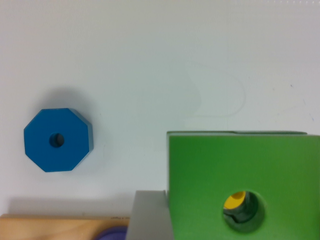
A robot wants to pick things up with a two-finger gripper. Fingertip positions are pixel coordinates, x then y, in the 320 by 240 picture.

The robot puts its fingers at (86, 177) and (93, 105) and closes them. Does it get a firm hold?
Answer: No

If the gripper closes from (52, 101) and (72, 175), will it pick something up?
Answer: Yes

